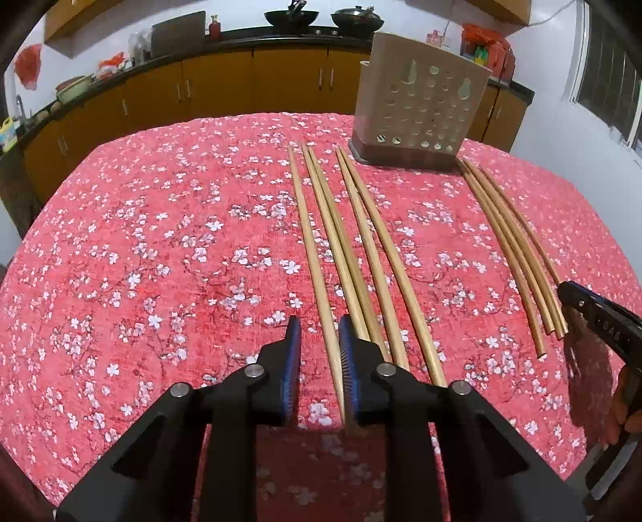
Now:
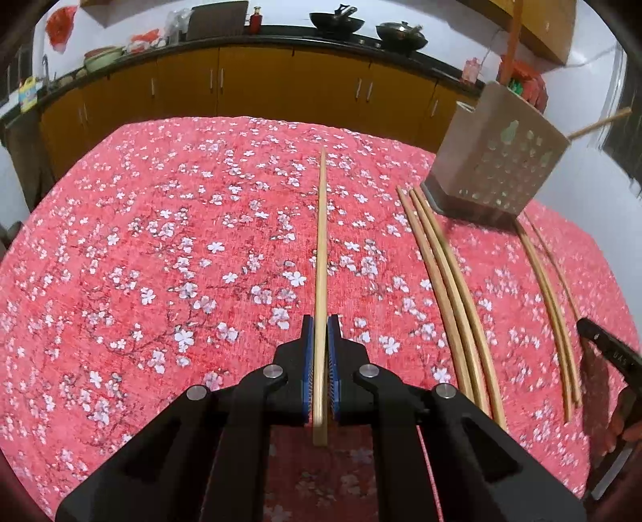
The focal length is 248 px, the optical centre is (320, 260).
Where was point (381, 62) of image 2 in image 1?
[339, 48]
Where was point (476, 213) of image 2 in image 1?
[404, 158]
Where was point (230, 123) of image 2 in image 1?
[184, 127]
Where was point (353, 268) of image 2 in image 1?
[264, 213]
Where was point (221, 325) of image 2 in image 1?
[159, 266]
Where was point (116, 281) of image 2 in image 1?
[94, 254]
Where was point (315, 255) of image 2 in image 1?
[234, 208]
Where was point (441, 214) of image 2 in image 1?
[365, 164]
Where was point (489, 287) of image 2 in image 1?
[412, 216]
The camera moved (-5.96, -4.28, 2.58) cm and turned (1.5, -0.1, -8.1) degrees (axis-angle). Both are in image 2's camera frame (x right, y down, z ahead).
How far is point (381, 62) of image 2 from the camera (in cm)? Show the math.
Match in image 1: (339, 48)
Lens distortion: too large to triangulate
Depth by eye ≈ 91.0 cm
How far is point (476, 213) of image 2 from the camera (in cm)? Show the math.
Match in image 1: (404, 158)
Lens distortion: too large to triangulate
Depth by eye ≈ 22.5 cm
